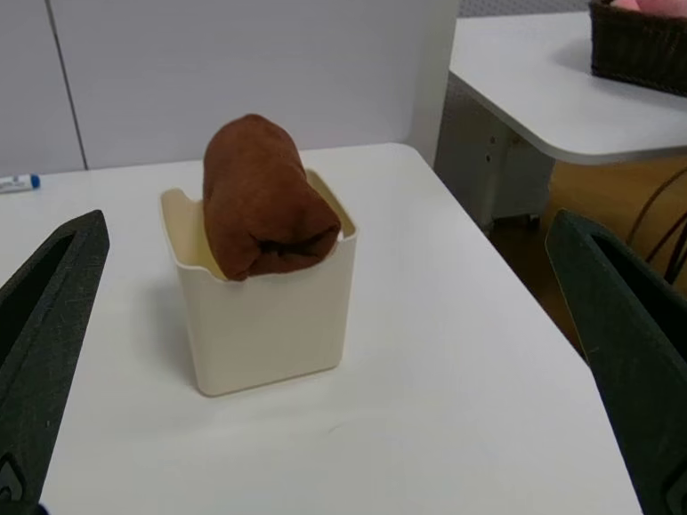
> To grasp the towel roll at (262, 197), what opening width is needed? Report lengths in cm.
7.0 cm.
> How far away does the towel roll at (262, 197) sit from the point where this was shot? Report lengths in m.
0.330 m.
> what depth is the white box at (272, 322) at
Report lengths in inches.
14.9 in.
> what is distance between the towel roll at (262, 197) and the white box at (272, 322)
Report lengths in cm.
9.2 cm.
